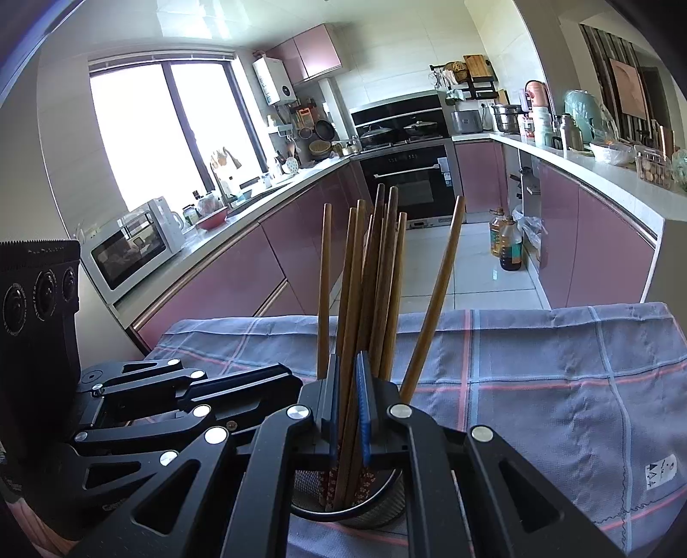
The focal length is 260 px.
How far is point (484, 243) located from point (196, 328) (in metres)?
1.938

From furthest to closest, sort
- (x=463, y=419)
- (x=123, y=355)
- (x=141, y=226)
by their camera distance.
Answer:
(x=141, y=226), (x=123, y=355), (x=463, y=419)

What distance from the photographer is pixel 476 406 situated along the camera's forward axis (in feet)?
0.660

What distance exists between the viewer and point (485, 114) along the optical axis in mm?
1617

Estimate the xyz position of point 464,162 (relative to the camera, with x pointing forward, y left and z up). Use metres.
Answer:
(1.780, -0.966, 1.092)

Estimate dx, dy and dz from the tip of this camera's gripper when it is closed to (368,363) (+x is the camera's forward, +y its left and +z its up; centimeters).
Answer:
(-1.9, -0.9, 0.8)

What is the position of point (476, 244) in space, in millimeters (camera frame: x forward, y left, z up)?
(1805, -999, 401)

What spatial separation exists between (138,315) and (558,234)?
1.508 meters

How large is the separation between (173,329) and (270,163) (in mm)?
2029

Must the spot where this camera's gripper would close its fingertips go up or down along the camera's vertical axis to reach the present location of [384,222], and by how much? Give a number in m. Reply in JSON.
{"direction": "up", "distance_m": 0.075}

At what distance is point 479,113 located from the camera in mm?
1638

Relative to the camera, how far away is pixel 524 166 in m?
1.101

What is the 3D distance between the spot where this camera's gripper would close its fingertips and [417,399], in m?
0.139

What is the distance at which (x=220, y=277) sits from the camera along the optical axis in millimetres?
893

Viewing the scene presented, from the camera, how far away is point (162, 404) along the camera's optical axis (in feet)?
0.344

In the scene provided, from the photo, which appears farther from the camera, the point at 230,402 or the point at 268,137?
the point at 268,137

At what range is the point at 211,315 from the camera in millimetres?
841

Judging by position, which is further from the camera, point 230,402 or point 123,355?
point 123,355

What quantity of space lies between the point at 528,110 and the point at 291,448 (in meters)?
1.934

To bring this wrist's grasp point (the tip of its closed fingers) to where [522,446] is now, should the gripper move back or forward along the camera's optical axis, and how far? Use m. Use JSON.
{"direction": "forward", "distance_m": 0.025}

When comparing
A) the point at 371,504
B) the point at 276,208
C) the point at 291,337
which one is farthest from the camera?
the point at 276,208

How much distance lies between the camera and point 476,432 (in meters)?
0.063

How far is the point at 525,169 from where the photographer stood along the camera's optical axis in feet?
3.598

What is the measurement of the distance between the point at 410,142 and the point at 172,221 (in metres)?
1.875

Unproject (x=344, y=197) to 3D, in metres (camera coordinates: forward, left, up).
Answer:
(2.041, 0.008, 0.808)

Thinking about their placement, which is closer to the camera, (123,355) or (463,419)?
(463,419)

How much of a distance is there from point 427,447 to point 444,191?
2.306 m
